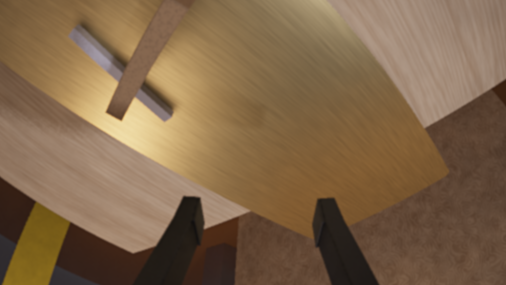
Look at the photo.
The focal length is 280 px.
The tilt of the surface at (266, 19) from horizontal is 0°.
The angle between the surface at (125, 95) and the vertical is 90°.
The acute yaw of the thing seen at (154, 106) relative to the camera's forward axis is 38°.
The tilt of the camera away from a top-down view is 46°.
